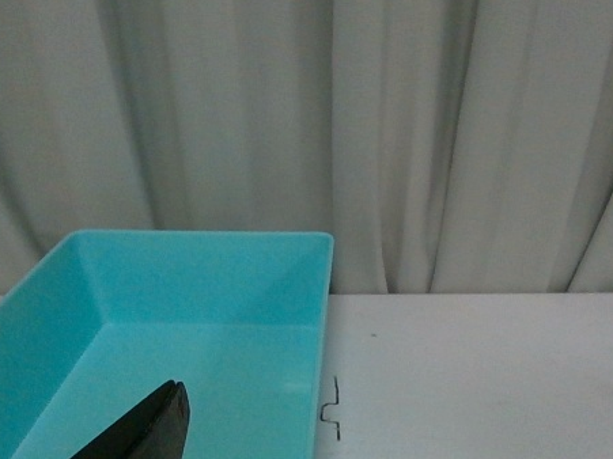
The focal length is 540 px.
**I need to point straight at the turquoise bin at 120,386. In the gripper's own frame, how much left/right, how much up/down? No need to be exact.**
Left 21cm; down 25cm

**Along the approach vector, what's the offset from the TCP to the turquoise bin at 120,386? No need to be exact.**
About 28cm

